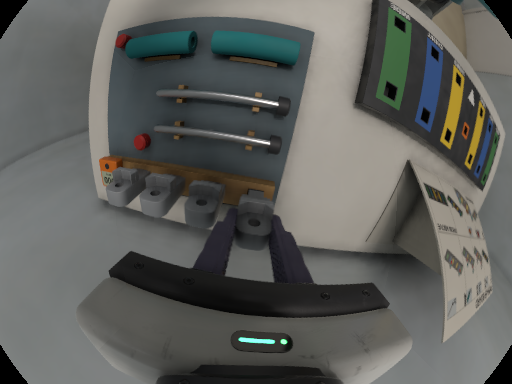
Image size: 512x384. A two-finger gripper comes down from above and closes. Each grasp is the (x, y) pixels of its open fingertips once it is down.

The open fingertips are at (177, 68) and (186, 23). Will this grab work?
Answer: Yes

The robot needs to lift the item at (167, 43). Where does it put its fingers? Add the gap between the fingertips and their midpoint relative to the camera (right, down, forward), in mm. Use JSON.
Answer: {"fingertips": [[160, 63], [166, 31]], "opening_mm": 51, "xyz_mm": [-127, -198, 165]}

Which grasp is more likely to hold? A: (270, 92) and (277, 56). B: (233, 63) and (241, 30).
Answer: B

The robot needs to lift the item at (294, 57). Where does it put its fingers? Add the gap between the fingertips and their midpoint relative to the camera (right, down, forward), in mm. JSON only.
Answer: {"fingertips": [[251, 67], [259, 32]], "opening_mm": 50, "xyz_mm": [0, -175, 172]}

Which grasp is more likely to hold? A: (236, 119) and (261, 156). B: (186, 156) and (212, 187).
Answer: A

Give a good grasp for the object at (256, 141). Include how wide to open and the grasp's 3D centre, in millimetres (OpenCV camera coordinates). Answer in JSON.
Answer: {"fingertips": [[214, 145], [217, 120]], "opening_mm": 35, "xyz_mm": [-54, -79, 226]}

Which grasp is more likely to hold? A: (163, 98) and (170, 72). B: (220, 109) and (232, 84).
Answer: B

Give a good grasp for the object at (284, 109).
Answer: [[218, 108], [222, 83]]

